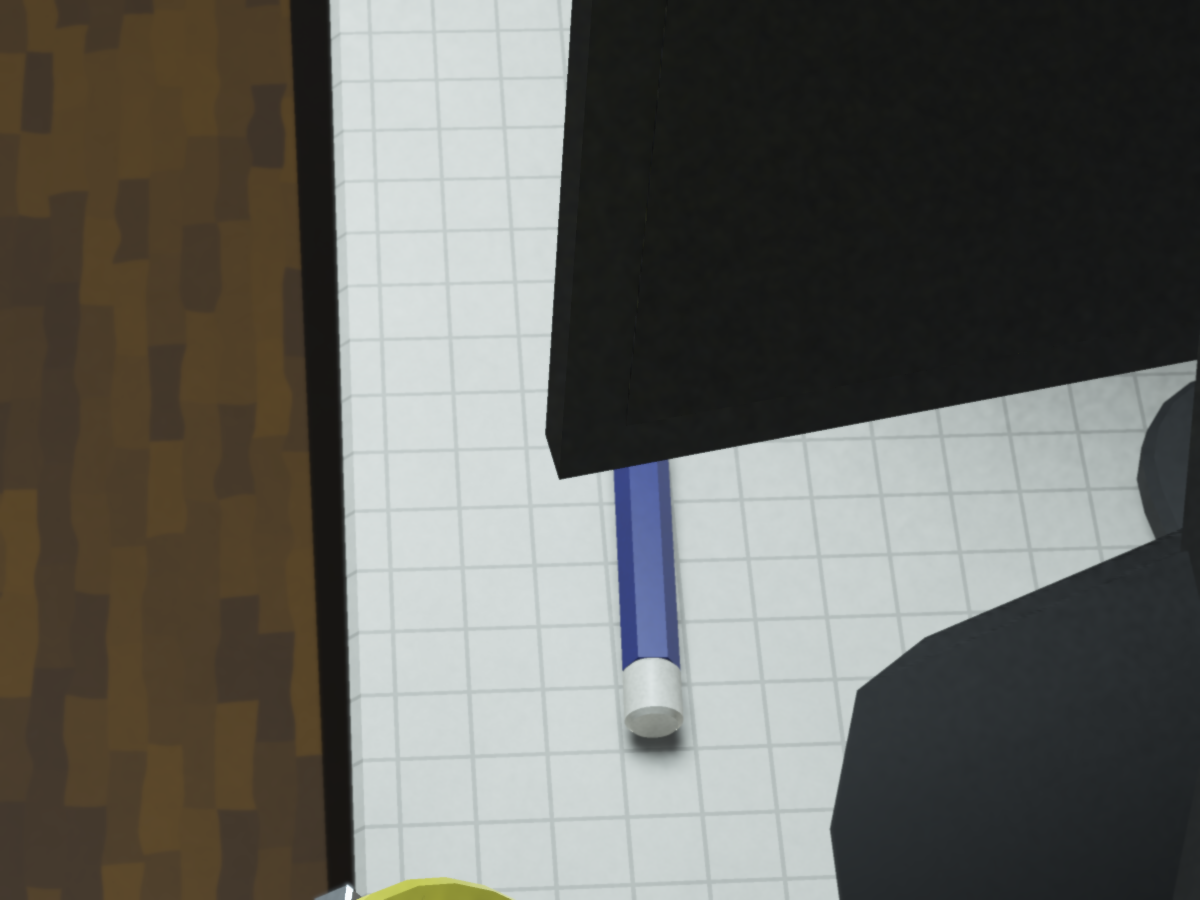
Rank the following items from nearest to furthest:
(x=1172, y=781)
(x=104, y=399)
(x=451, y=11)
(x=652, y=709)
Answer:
(x=1172, y=781) < (x=652, y=709) < (x=451, y=11) < (x=104, y=399)

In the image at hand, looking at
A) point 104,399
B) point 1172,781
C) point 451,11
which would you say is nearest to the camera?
point 1172,781

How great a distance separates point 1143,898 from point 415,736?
353 millimetres

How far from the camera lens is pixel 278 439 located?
5.798 ft

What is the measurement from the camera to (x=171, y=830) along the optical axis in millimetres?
1625

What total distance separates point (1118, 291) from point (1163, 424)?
0.630 feet

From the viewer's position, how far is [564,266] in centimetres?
41.5

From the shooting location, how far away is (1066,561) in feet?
2.048

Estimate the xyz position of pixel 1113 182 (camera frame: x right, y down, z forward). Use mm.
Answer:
(68, -35, 423)

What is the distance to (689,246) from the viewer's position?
0.410m

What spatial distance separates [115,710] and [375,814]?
1.102m

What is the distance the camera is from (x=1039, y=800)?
0.260 meters

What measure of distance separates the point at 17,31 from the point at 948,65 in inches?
62.93

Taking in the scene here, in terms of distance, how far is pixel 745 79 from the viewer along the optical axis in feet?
1.266

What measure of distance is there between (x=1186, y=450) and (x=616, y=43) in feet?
0.924

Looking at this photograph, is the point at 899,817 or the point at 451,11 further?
the point at 451,11

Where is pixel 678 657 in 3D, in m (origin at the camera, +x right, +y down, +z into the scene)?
(0.015, 0.039, 0.600)

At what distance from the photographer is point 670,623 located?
601 mm

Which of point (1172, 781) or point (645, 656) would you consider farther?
point (645, 656)

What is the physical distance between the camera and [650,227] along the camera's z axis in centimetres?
40.5

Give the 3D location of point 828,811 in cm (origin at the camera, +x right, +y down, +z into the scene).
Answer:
(4.2, 6.7, 59.0)

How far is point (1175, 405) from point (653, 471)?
10.6 cm
